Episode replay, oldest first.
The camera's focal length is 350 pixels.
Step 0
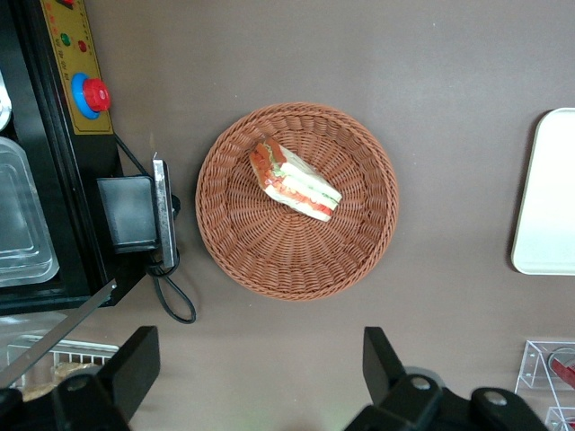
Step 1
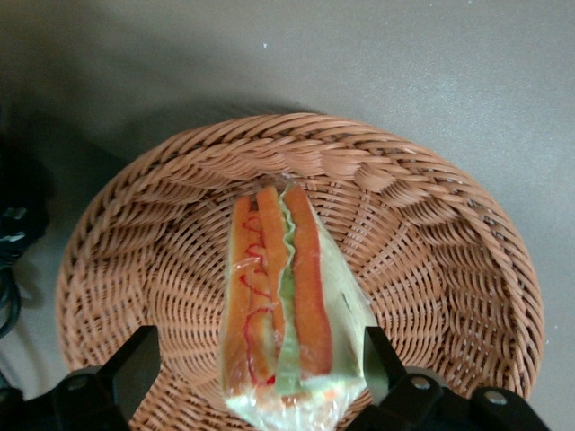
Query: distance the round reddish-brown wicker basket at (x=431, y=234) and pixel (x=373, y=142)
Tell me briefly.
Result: 8.4 cm or so.
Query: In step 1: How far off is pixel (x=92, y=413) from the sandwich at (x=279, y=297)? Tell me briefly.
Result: 7.2 cm or so.
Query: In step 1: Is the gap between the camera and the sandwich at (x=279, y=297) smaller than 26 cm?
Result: yes
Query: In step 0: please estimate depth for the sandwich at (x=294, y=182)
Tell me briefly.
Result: Depth: 43.1 cm.
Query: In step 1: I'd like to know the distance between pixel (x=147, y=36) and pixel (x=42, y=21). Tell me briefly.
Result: roughly 6.3 cm
